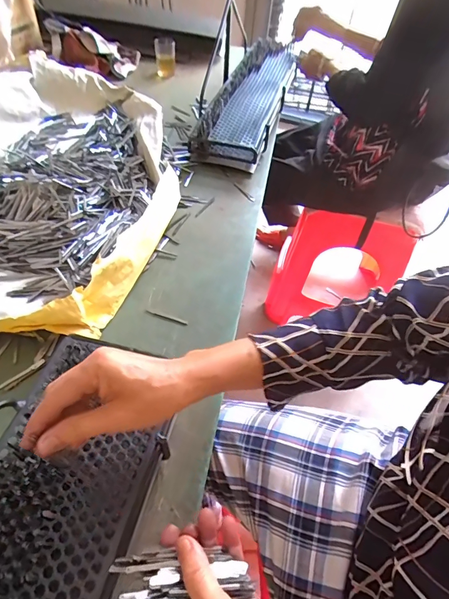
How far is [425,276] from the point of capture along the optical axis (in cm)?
33.0

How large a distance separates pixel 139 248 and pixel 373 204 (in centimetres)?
67.5

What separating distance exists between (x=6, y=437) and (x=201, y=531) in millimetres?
206

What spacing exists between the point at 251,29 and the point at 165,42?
129.5 centimetres

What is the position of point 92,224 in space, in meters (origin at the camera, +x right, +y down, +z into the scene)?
(-0.224, -0.127, 0.609)

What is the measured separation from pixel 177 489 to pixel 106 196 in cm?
51.4

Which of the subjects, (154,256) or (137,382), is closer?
(137,382)

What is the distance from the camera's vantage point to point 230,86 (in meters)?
0.88

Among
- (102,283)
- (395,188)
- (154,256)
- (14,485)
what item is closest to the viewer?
(14,485)

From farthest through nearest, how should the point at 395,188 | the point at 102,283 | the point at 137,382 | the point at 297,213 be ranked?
the point at 297,213 → the point at 395,188 → the point at 102,283 → the point at 137,382

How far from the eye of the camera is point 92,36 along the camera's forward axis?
1.09 metres

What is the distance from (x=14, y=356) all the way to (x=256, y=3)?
232.1 cm

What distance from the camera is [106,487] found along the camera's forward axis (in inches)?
12.32

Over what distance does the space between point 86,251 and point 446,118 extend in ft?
2.50

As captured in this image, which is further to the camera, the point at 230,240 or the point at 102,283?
the point at 230,240

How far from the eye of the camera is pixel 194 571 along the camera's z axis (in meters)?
0.26

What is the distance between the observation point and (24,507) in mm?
302

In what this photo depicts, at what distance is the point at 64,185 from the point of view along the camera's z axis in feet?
2.09

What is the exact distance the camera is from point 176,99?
3.313ft

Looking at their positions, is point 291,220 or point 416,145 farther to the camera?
point 291,220

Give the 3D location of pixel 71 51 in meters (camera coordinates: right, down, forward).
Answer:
(-0.464, -0.752, 1.091)

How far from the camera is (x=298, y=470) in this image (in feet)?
1.42

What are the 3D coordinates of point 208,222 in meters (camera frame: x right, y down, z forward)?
(-0.030, -0.144, 0.677)
